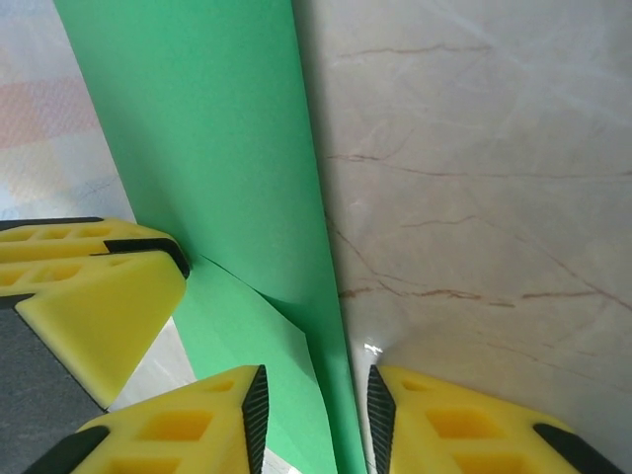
From the lens, point (210, 157) is about 96mm away.
Of point (316, 318) and point (372, 112), the one nearer the lens is point (372, 112).
From point (210, 157) to point (216, 382) it is 53mm.
The real-world distance between point (372, 112) and point (316, 318) is approximately 53mm.
Point (466, 386) sits 76mm from the camera.
Point (302, 383) lies at roughly 110mm from the camera.
Point (158, 298) lies at a distance from point (302, 383) of about 48mm.
